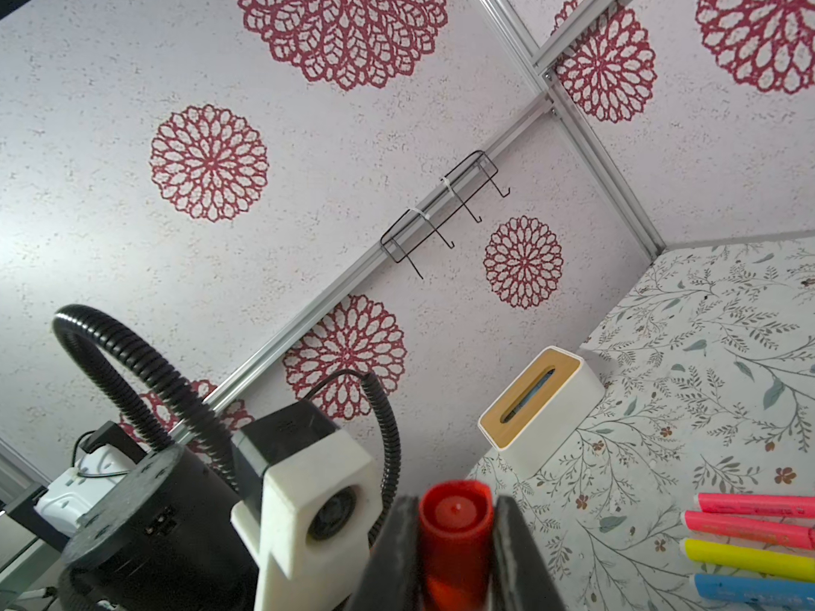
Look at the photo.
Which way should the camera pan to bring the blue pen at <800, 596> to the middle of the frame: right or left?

right

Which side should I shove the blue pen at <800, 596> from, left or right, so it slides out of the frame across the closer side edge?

left

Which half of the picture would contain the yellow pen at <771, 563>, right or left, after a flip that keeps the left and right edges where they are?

right

